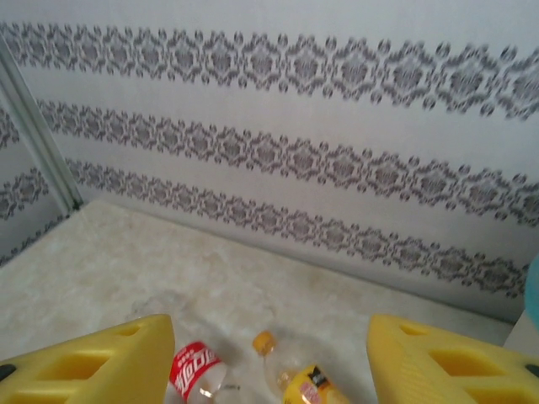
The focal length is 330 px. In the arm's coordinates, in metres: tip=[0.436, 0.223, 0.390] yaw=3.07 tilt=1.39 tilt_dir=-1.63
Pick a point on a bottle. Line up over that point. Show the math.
Bottle: at (295, 379)
Going straight down, the gripper lands: below the picture
Error right in the picture ≈ 0.013 m
Error up in the picture ≈ 0.136 m
Picture right, in the arm's axes = (cos(yaw), sin(yaw)) = (cos(3.07), sin(3.07)) = (-0.997, 0.072)
Picture up, in the arm's axes = (-sin(yaw), cos(yaw)) = (-0.072, -0.997)
Move = error right × picture right + error up × picture up = 0.013 × (-0.997, 0.072) + 0.136 × (-0.072, -0.997) = (-0.023, -0.135) m
New position = tip + move = (0.436, 0.223) + (-0.023, -0.135) = (0.413, 0.088) m
Length of the move = √((-0.023)² + (-0.135)²) = 0.137 m
Lined up to begin with (within 0.02 m)? 0.137 ≥ 0.02, so no
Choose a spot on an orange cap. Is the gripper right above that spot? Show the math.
Orange cap: at (264, 342)
Going straight down, the gripper lands: below the picture
Error right in the picture ≈ -0.024 m
Error up in the picture ≈ 0.193 m
Picture right, in the arm's axes = (cos(yaw), sin(yaw)) = (cos(3.07), sin(3.07)) = (-0.997, 0.072)
Picture up, in the arm's axes = (-sin(yaw), cos(yaw)) = (-0.072, -0.997)
Move = error right × picture right + error up × picture up = -0.024 × (-0.997, 0.072) + 0.193 × (-0.072, -0.997) = (0.010, -0.194) m
New position = tip + move = (0.436, 0.223) + (0.010, -0.194) = (0.446, 0.029) m
Length of the move = √(0.010² + (-0.194)²) = 0.194 m
Lined up (within 0.02 m)? 0.194 ≥ 0.02, so no
